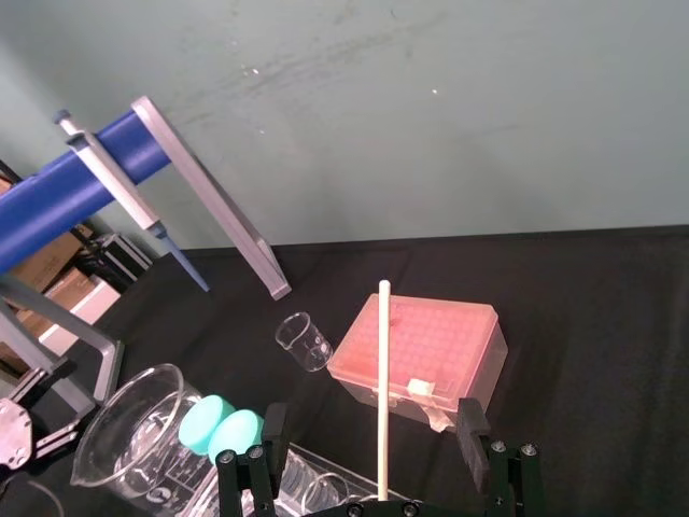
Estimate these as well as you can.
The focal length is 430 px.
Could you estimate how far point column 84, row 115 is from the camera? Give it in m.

Estimated at 1.191 metres.

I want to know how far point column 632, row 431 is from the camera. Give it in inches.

10.2 inches or so.

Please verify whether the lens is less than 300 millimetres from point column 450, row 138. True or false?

false

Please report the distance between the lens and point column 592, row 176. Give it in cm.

Depth: 63.7 centimetres.

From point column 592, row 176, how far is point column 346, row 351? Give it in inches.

Around 20.3 inches, point to point.

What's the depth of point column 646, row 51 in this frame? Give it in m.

It's 0.496 metres away.

